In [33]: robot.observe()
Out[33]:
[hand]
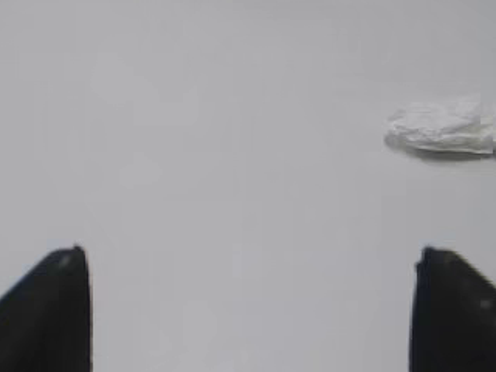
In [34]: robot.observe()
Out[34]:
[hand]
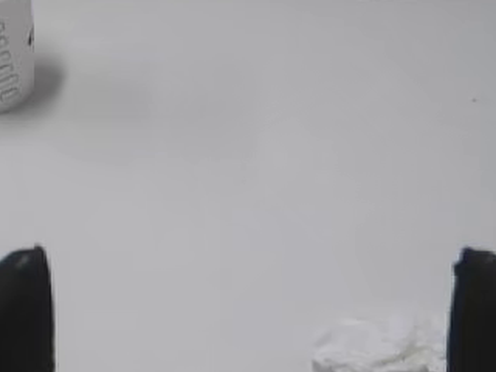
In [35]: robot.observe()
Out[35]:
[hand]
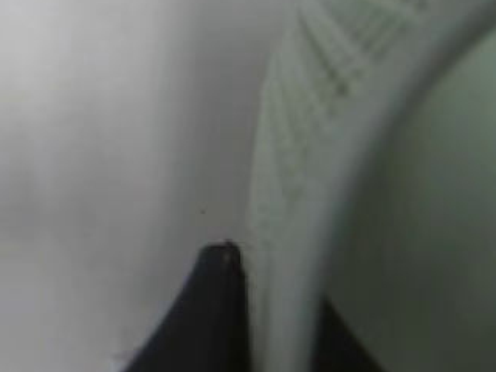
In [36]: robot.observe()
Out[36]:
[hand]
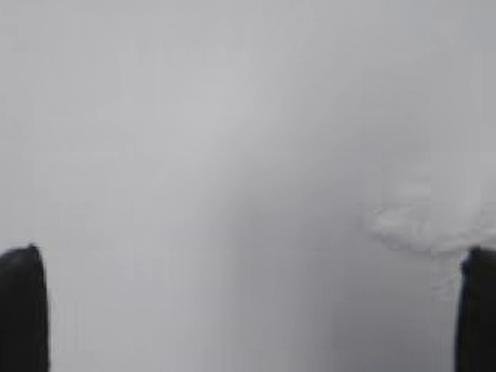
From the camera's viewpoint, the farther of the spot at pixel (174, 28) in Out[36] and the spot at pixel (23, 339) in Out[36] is the spot at pixel (174, 28) in Out[36].
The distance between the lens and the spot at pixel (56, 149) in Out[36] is 39 centimetres.
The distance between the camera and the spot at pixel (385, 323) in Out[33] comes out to 39 centimetres.
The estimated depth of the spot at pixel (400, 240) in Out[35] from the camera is 16 centimetres.
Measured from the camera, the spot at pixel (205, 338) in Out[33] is 38 centimetres away.
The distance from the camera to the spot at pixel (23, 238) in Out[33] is 41 centimetres.
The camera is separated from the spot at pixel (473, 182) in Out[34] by 51 centimetres.
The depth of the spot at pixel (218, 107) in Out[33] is 47 centimetres.
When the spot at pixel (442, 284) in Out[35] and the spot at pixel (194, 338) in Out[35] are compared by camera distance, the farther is the spot at pixel (442, 284) in Out[35].
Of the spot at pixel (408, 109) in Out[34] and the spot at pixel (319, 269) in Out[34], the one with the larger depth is the spot at pixel (408, 109) in Out[34].
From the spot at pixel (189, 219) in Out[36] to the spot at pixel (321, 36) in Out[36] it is 11 centimetres.
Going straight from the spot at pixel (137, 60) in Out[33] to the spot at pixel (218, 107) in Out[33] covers 7 centimetres.
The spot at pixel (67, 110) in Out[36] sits 39 centimetres from the camera.
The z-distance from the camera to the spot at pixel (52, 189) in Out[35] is 17 centimetres.
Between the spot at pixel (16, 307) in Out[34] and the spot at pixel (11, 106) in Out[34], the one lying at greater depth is the spot at pixel (11, 106) in Out[34].
